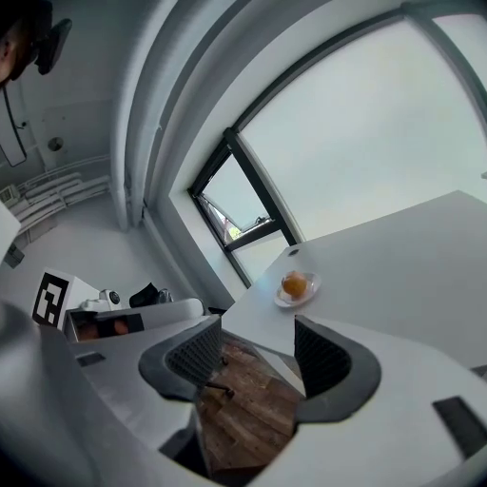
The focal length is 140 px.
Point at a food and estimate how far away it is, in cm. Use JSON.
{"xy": [295, 282], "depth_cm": 36.7}
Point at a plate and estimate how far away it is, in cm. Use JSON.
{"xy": [284, 300], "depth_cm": 39.9}
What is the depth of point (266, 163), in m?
1.042
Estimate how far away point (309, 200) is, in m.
0.994
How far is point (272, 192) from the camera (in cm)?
107.9
